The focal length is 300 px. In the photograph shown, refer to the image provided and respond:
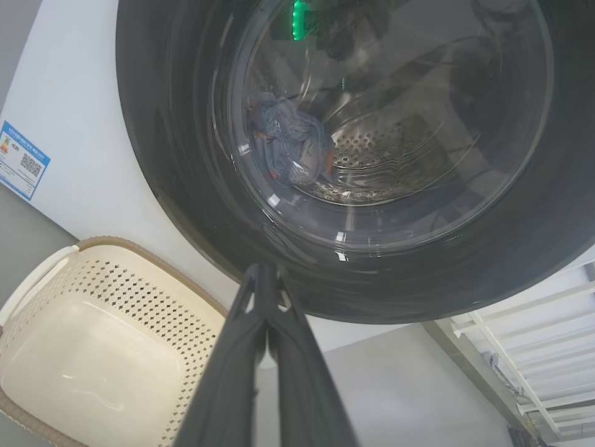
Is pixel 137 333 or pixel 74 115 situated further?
pixel 137 333

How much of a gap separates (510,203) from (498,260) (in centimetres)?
6.3

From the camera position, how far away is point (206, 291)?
1.506 ft

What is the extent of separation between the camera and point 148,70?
0.932 feet

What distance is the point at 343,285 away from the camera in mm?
400

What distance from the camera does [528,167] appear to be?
12.10 inches

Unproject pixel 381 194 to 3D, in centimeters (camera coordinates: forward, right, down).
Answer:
(41.6, 11.3, -3.9)

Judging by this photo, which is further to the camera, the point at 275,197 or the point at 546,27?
the point at 275,197

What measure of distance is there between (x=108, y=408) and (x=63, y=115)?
39.6cm

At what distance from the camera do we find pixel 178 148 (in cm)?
32.5

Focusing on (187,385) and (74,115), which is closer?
(74,115)

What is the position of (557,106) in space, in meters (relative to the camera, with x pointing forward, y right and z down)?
(0.275, 0.227, -0.102)

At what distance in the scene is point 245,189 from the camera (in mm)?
375

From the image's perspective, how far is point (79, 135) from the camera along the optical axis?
0.363 meters

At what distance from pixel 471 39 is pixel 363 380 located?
3.137 feet

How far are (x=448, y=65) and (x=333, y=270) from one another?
0.854 ft

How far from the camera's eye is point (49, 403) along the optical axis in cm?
34.1

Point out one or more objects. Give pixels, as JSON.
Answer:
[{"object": "white slatted rack", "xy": [592, 323]}]
